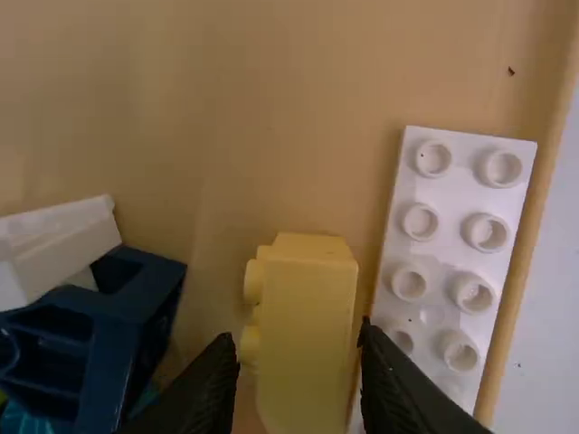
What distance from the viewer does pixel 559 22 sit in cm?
9.0

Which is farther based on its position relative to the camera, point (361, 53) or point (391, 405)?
point (361, 53)

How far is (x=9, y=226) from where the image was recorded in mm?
73

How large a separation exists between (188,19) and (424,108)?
0.068 metres

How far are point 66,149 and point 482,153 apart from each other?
115mm

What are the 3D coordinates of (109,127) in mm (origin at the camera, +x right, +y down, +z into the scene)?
(-53, -27, 100)

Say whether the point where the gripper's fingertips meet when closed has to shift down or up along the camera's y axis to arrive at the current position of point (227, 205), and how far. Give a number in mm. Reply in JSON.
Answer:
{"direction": "up", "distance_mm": 39}

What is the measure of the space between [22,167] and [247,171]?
0.067 m

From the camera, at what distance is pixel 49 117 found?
100 mm

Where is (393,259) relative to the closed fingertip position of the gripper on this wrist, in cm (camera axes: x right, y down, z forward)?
(2.5, -2.4, 0.0)

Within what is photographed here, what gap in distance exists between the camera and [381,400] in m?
0.076

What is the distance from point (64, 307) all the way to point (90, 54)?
0.069 meters

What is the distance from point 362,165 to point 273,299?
46 mm

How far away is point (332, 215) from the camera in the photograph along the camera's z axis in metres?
0.100

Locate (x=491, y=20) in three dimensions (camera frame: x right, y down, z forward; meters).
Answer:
(0.051, -0.052, 0.091)

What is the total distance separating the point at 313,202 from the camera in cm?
10.0

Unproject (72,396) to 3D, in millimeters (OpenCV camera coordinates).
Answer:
(-51, 40, 79)

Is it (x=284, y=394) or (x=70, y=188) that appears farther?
(x=70, y=188)

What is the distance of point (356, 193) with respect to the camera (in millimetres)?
99

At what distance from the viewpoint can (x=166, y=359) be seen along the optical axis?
0.109 meters

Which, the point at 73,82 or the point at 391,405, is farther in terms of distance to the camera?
the point at 73,82

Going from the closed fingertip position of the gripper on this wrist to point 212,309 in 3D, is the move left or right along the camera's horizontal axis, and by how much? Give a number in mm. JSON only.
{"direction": "left", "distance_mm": 26}

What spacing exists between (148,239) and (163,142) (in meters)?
0.029

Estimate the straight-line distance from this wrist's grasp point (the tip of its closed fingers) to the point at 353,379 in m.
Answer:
0.017

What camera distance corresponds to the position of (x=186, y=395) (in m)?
0.062
